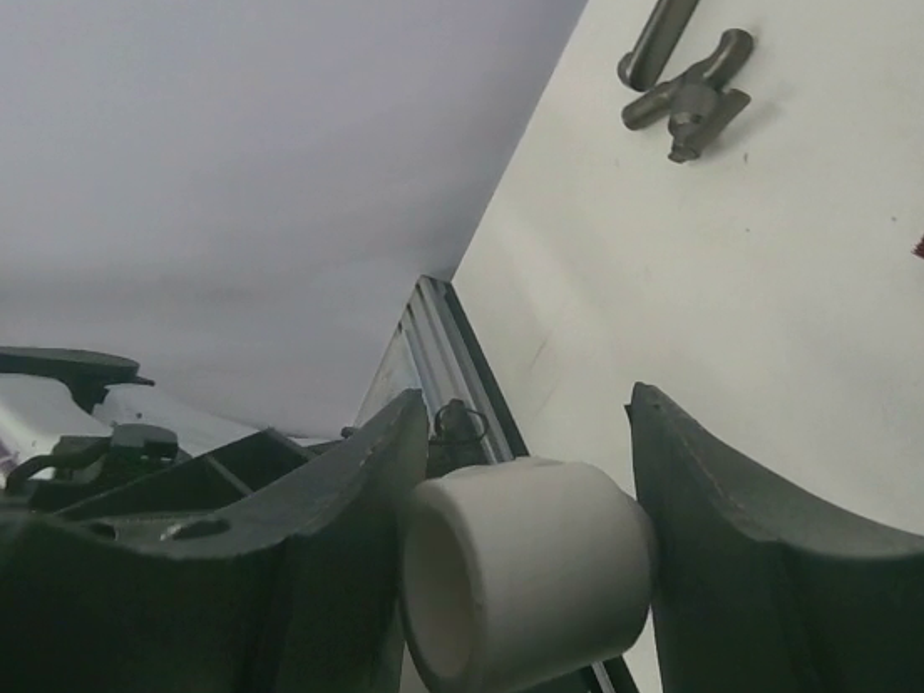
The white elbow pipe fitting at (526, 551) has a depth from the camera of 4 inches.
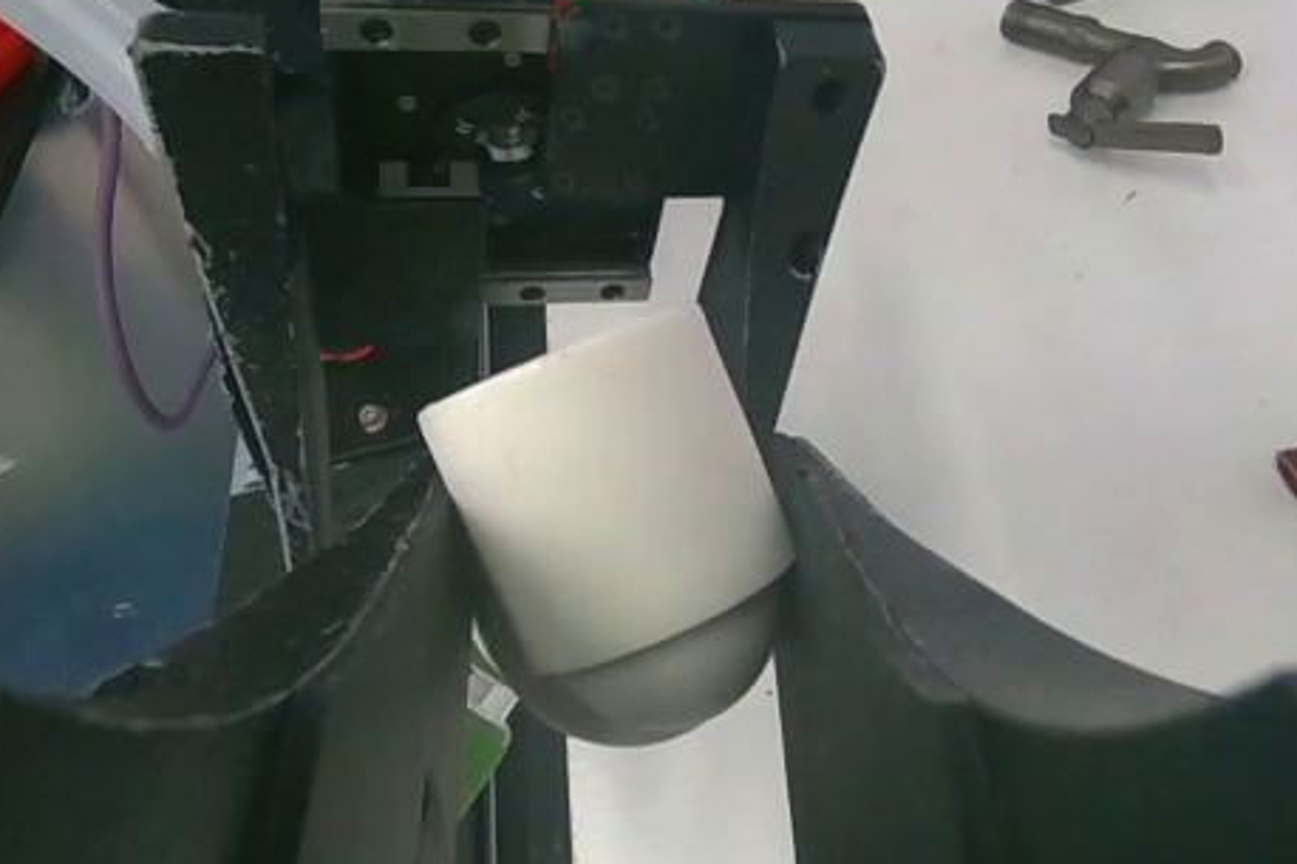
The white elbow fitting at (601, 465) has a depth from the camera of 4 inches.
